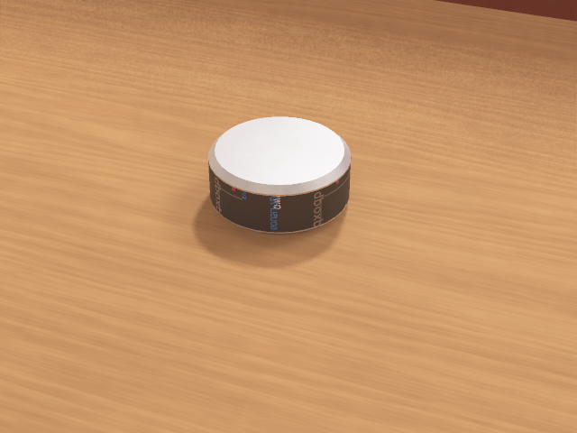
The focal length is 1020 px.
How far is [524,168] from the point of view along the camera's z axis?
2.141 feet

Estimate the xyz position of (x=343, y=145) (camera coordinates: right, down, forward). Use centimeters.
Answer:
(3.3, -4.2, 60.8)

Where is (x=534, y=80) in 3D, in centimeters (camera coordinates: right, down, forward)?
(18.1, -10.0, 75.0)

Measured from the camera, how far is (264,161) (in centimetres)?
59.2

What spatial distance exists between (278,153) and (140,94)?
0.570 ft

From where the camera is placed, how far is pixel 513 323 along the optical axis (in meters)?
0.53

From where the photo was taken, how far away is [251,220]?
0.59m

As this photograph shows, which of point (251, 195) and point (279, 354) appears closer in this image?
point (279, 354)

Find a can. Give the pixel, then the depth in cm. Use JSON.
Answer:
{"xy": [279, 175], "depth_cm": 58.1}

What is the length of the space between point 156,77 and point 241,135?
16.3 centimetres

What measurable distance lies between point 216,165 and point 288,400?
0.16 m

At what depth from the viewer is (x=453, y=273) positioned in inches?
22.20

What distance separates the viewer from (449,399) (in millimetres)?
486

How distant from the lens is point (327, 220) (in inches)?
23.43

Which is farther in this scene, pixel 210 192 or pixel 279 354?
pixel 210 192

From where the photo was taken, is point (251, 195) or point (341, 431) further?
point (251, 195)

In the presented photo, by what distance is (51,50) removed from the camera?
790 mm

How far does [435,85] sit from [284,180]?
0.702 feet
